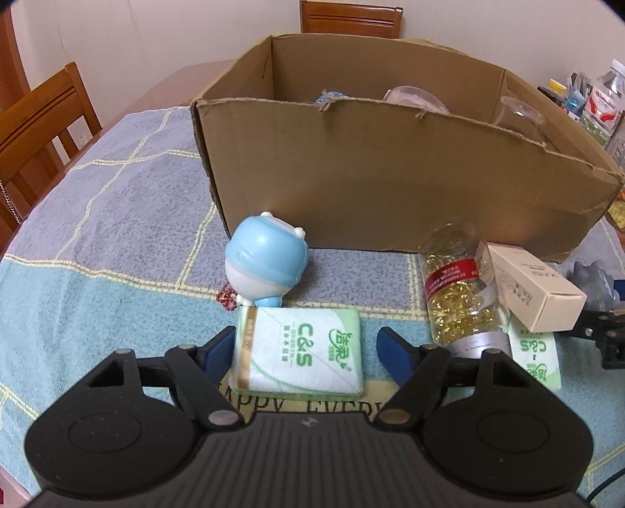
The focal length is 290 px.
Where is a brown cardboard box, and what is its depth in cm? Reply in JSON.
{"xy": [370, 173], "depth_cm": 13.7}
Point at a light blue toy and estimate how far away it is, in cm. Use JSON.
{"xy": [265, 251], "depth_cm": 14.8}
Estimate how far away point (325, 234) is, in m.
0.182
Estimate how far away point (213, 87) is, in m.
0.128
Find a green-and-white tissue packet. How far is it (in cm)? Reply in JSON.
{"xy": [296, 353], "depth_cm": 13.1}
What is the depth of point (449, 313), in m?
0.133
